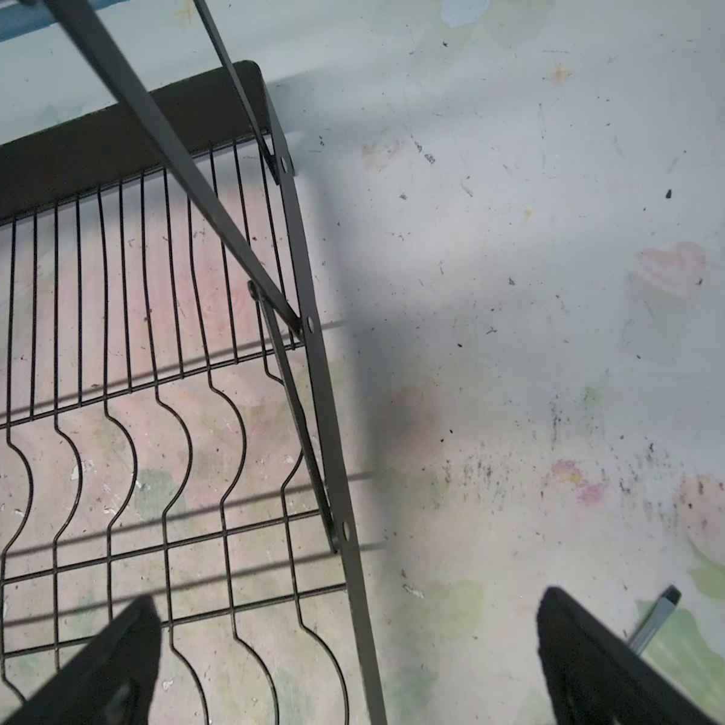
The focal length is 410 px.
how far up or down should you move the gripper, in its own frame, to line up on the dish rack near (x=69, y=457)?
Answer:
8.0 centimetres down
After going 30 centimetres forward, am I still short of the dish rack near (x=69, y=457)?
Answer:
no
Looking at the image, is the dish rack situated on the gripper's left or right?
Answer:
left
